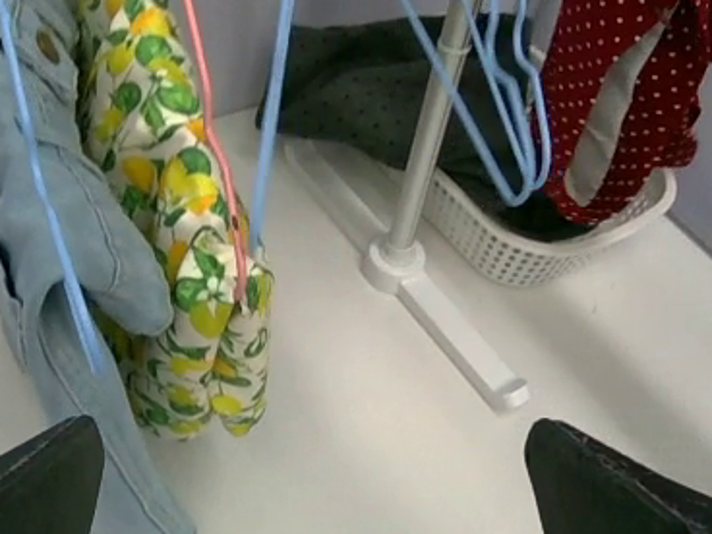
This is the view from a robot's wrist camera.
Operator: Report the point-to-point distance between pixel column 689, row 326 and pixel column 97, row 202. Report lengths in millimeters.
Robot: 632 mm
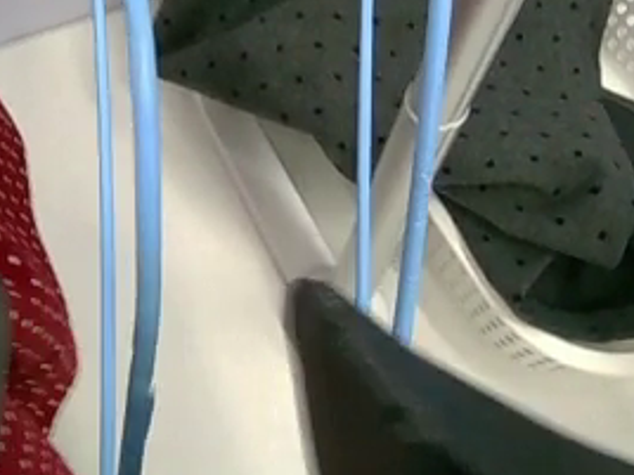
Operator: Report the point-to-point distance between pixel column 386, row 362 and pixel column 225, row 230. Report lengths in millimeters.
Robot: 486 mm
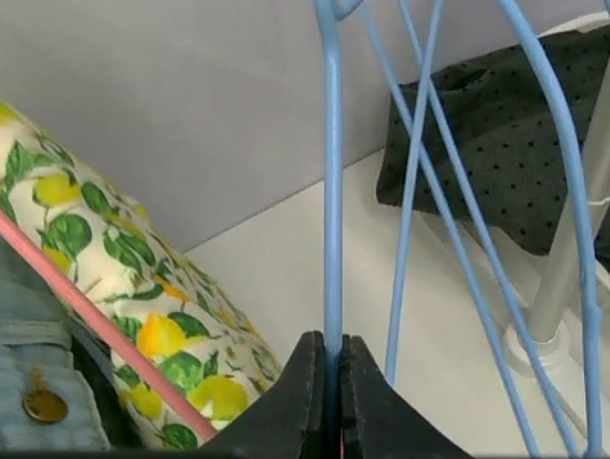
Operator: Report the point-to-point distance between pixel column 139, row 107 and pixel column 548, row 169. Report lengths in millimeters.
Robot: 333 mm
